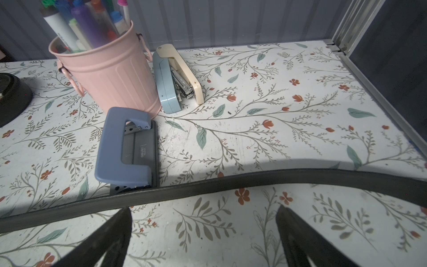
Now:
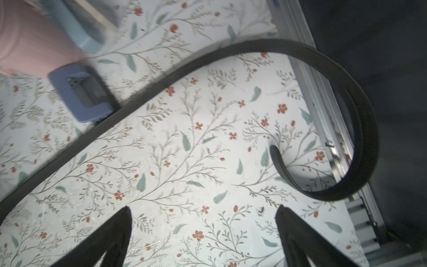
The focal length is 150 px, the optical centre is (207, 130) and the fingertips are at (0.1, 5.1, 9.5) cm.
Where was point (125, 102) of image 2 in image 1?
[170, 181]
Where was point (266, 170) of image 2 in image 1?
out of view
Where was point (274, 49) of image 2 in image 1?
out of view
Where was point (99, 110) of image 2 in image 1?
[132, 173]
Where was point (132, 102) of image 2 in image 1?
[179, 184]
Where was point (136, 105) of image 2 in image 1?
[184, 190]
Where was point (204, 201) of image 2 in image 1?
out of view
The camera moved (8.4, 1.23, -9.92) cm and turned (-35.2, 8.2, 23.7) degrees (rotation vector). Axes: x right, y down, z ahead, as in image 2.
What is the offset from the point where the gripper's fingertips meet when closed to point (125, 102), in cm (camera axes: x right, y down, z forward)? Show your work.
Match in image 1: (170, 181)
Lens distortion: small, but non-square pixels can throw off triangulation
Estimated depth ≈ 28.5 cm
Right of the camera ≈ -15.4 cm
Down from the camera ≈ -4.9 cm
Offset = (right, down, depth) − fingertips = (-15.4, -4.9, 28.5) − (0.1, 5.1, 9.5) = (-15.5, -10.0, 19.0) cm
Between the fingers? no
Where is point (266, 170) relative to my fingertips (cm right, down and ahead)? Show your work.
Match in image 1: out of view, so can't triangulate
Estimated depth ≈ 26.1 cm
Right of the camera ≈ 10.3 cm
Down from the camera ≈ 6.4 cm
Offset = (right, down, depth) − fingertips = (10.3, 6.4, 26.1) − (0.1, 5.1, 9.5) = (10.2, 1.3, 16.6) cm
Between the fingers? no
